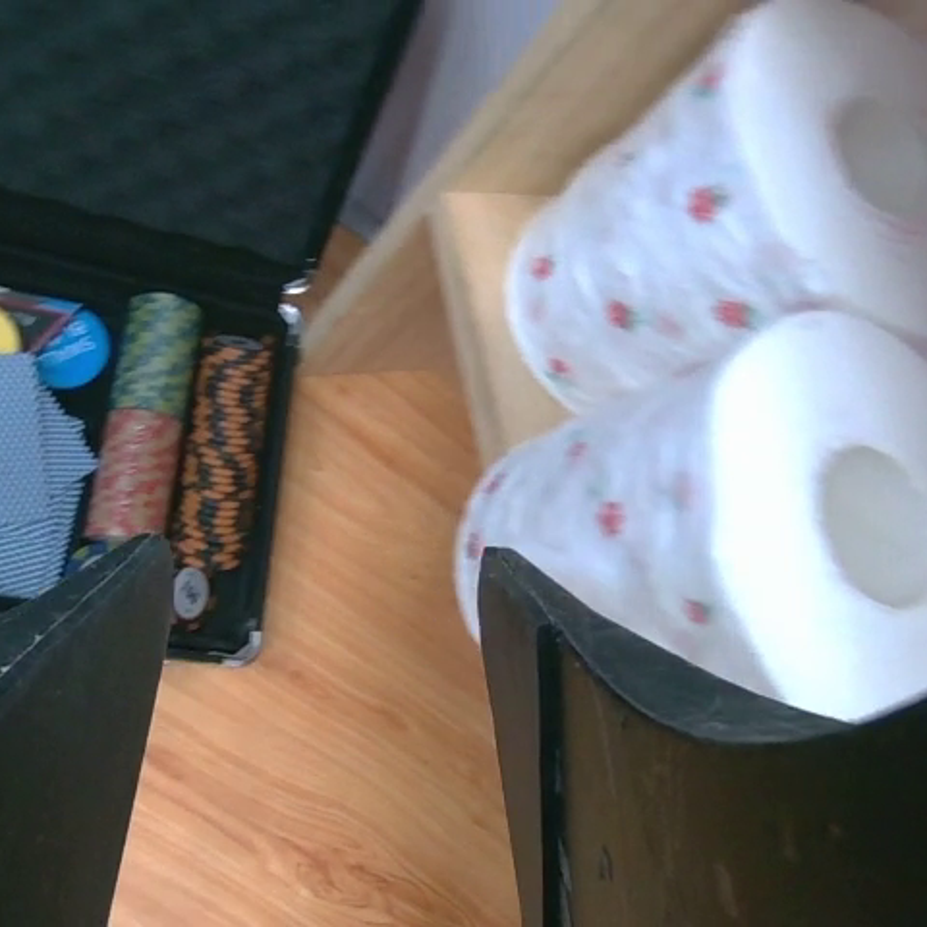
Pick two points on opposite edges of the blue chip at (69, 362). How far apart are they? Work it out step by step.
Real size ≈ 4.4 cm
Edge pixels: (49, 385), (103, 326)
Apparent size = √((103 − 49)² + (385 − 326)²) = 80 px
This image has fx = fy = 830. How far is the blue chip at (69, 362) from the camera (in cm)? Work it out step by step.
Depth = focal length × real size / apparent size = 830 × 4.4 / 80 = 45.7 cm
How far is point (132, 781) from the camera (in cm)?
12.6
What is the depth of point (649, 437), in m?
0.20
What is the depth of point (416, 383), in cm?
54.3
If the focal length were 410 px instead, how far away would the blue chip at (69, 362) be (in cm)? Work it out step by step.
Depth = focal length × real size / apparent size = 410 × 4.4 / 80 = 22.6 cm
